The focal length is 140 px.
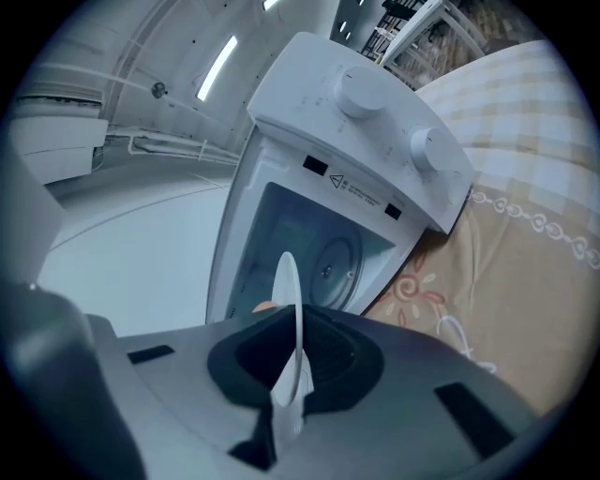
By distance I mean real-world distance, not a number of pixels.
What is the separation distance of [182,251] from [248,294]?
2.395 feet

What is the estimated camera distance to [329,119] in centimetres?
8.8

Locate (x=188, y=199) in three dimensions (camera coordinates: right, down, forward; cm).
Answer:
(-123.9, -41.1, 135.2)

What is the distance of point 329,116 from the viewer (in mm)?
87

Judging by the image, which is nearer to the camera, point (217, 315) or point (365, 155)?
point (365, 155)

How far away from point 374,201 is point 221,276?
0.696 feet

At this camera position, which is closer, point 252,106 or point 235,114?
point 252,106

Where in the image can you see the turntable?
[334, 268]

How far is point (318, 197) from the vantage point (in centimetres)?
14.3

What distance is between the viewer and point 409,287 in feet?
0.565

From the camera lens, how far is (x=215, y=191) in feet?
6.199

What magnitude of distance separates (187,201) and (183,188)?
16.19 inches

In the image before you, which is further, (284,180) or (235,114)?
(235,114)

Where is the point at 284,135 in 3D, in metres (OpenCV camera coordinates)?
(-0.012, -0.086, 0.108)

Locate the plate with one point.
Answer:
(286, 300)

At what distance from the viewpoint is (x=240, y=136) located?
3.995m

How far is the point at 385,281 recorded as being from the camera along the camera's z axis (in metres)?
0.184

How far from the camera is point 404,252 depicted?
0.550 feet

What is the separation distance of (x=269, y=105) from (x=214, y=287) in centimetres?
22.4
